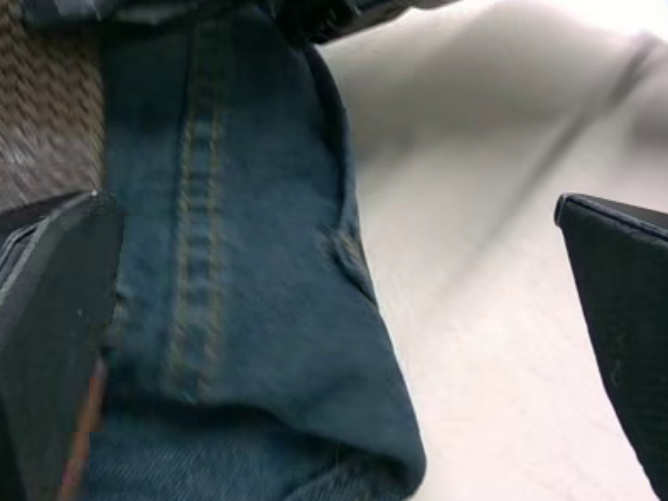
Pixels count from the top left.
Does point column 576, row 135 appear deeper in the image than point column 333, row 172? Answer: Yes
Okay, point column 660, row 96 versus point column 274, row 368: which one's closer to the camera? Answer: That would be point column 274, row 368.
what is distance of point column 221, row 409 to the camera
A rough figure will do. Answer: Maybe 176 millimetres.
